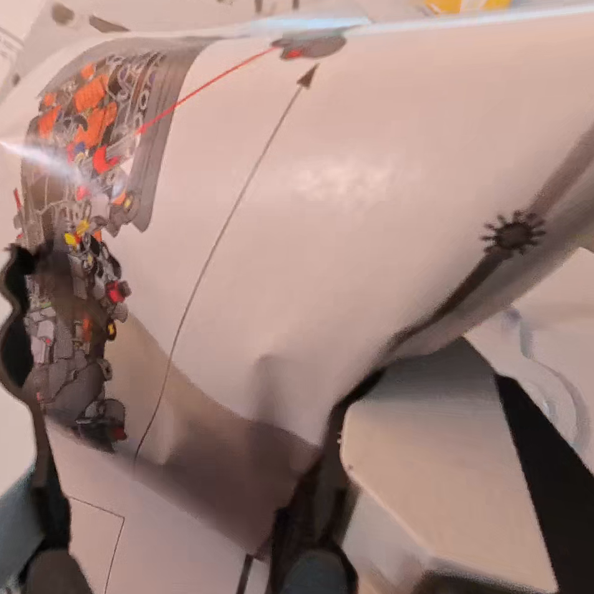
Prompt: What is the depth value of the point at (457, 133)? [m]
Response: Around 0.073 metres

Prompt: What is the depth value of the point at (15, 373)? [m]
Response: Around 0.091 metres

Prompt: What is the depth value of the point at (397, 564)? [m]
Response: Around 0.068 metres

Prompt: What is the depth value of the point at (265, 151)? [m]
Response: Around 0.085 metres

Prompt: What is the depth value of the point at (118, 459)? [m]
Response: Around 0.119 metres

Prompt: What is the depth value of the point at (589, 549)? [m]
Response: Around 0.070 metres

